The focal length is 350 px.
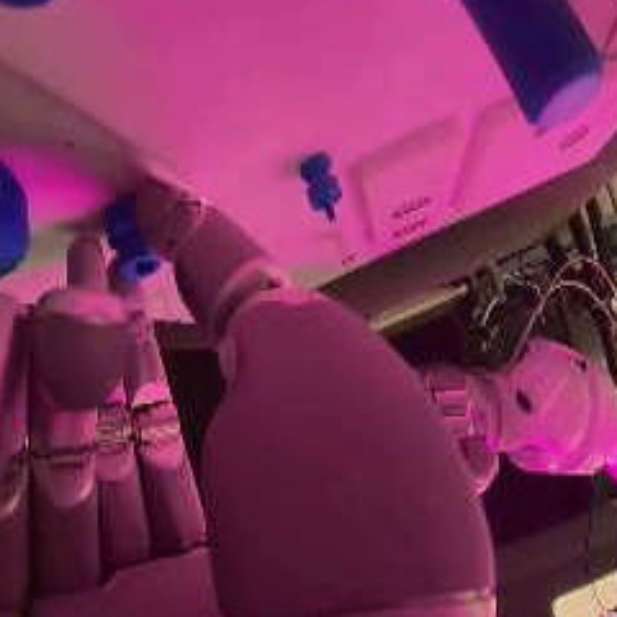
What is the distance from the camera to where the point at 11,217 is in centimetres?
7.1

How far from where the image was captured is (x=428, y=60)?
0.107 m

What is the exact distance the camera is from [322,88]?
10.1 cm

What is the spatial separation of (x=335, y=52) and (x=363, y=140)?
0.051 m

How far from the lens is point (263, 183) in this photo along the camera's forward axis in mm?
139

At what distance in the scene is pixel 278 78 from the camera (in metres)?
0.090

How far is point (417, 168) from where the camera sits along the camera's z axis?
16.3cm

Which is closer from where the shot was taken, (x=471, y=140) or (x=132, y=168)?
(x=132, y=168)

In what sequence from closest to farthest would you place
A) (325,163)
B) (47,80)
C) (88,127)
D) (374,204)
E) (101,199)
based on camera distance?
(47,80) → (88,127) → (101,199) → (325,163) → (374,204)

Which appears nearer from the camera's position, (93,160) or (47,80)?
(47,80)

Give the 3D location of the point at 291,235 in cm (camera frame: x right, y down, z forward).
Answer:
(-0.9, -3.3, 19.8)

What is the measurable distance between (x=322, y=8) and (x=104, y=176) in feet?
0.243

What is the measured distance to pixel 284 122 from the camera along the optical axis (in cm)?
10.8

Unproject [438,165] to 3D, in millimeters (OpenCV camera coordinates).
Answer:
(67, -57, 169)

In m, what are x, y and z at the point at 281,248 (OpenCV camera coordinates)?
(-0.016, -0.029, 0.208)

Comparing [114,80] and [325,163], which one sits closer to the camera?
[114,80]

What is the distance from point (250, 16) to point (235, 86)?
2.0 centimetres

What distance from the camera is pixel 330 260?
0.270 metres

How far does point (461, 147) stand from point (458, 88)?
1.52 inches

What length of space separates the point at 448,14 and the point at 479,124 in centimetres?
7.4

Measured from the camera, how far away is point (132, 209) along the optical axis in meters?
0.105

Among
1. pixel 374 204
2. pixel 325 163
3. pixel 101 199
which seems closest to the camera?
pixel 101 199

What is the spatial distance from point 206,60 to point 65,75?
0.032 m
